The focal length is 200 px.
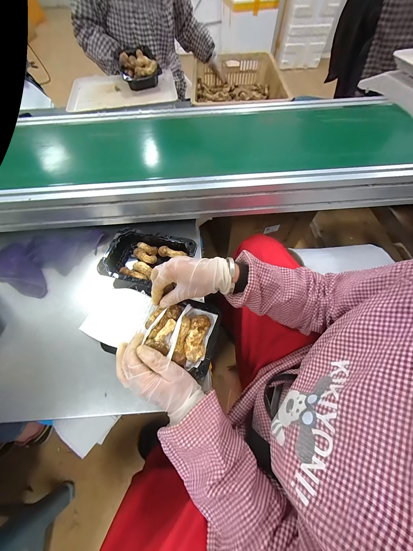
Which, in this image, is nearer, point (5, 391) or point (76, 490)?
point (5, 391)

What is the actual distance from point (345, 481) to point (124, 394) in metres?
0.303

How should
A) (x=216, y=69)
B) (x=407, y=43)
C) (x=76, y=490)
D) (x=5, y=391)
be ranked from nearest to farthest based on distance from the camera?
(x=5, y=391), (x=76, y=490), (x=407, y=43), (x=216, y=69)

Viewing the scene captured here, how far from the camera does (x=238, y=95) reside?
1.045m

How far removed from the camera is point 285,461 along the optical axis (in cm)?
21.0

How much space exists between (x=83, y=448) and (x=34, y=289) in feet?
1.293

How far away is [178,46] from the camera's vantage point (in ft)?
3.169

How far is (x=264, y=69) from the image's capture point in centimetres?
103.7

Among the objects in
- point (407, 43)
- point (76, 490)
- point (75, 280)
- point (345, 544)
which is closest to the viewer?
point (345, 544)

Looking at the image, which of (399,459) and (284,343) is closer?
(399,459)

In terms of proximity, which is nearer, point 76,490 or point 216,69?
point 76,490

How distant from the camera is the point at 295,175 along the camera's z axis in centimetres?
41.0

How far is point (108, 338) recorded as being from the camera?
331 millimetres

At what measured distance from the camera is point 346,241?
110.6 cm

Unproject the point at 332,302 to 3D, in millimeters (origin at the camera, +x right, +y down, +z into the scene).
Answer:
(197, 43, 314)

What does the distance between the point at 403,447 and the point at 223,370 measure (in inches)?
27.55

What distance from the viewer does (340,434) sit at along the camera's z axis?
19.1 centimetres

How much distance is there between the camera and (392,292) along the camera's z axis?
8.56 inches

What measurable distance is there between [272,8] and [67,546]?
333.3 centimetres

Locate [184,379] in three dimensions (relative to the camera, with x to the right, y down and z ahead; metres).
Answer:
(-0.030, 0.148, 0.283)

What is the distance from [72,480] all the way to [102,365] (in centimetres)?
60.1

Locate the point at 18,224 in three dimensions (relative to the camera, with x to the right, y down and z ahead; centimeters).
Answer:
(-40.8, -11.1, 43.6)

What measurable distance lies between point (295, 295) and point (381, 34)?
3.770 ft
